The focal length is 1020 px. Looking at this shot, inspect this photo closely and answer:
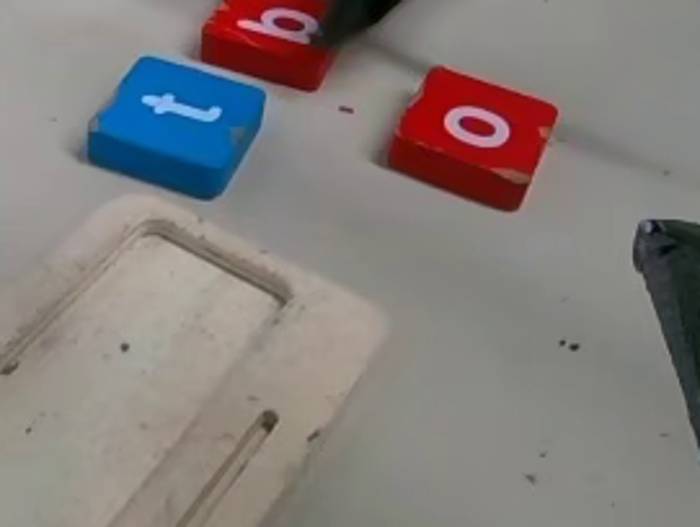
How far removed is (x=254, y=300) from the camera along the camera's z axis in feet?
0.661

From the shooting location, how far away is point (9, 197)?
0.208 metres

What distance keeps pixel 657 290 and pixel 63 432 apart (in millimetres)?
105

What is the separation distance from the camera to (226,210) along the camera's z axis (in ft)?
0.716

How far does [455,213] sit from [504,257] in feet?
0.051

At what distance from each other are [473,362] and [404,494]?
34 mm

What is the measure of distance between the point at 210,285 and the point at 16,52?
3.48 inches

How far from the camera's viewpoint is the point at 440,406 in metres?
0.191

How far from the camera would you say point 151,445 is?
174 millimetres

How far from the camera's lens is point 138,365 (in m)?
0.185

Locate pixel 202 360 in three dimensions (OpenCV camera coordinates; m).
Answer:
(-0.027, 0.018, 0.188)

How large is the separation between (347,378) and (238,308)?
0.025 m

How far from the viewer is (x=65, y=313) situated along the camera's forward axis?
190 millimetres

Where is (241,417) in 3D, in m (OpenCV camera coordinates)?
(-0.019, 0.027, 0.181)

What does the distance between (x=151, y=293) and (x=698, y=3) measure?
0.203 m

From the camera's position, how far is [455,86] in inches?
9.82

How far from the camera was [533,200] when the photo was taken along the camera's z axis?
0.783 ft

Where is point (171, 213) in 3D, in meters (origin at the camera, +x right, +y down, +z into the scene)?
(-0.037, -0.011, 0.213)
